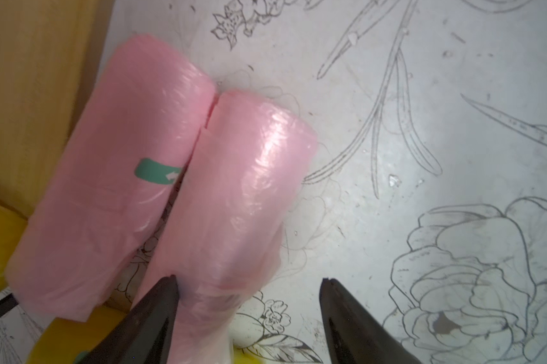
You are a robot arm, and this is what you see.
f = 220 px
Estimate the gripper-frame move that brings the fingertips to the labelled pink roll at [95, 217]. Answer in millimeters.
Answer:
72mm left, 24mm up, 17mm forward
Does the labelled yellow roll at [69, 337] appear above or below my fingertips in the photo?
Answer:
below
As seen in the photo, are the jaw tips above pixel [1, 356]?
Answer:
yes
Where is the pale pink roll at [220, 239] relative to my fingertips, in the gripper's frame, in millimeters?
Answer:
13mm left, 21mm up, 7mm forward
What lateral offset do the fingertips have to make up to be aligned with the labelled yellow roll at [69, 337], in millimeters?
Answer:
105mm left
